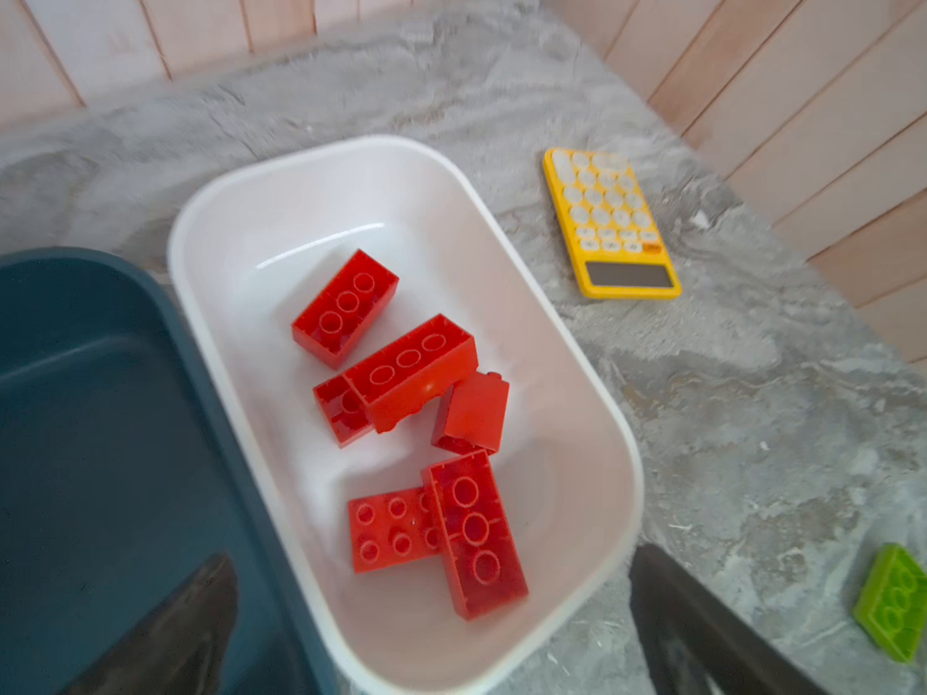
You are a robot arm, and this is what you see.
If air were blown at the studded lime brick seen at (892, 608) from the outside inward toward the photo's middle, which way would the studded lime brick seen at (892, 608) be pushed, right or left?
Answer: left
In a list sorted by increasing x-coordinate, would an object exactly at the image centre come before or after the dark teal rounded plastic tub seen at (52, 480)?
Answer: after
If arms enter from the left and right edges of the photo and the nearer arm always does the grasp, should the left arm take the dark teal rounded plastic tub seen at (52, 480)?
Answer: yes
